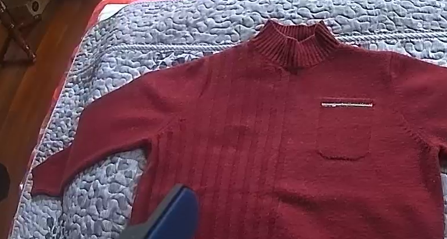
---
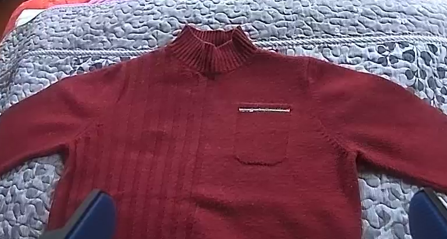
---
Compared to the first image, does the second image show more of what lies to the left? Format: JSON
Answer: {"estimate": "no"}
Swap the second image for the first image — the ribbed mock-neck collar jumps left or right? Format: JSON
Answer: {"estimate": "right"}
